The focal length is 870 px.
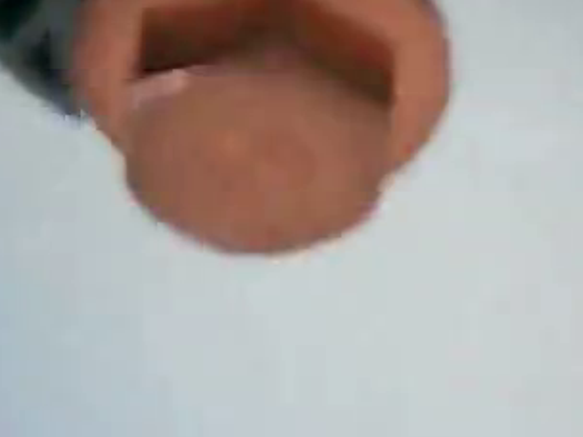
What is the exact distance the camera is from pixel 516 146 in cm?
24.7

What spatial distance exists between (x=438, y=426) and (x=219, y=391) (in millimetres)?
56

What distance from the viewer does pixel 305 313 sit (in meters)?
0.214

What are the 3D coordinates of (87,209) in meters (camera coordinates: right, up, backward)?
(-0.049, 0.002, -0.207)

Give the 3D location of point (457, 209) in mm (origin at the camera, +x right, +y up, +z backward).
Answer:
(45, 2, -235)

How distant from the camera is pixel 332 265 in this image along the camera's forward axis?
0.722ft

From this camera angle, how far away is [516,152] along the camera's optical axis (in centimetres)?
24.7

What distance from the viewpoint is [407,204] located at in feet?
0.759

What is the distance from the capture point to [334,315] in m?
0.216

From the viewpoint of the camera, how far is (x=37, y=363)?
0.635 ft

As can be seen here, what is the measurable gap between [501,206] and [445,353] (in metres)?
0.045

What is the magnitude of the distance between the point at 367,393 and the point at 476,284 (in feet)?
0.142

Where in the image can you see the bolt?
(257, 110)

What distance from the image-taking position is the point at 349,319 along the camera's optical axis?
21.7cm

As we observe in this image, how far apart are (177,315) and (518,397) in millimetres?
91
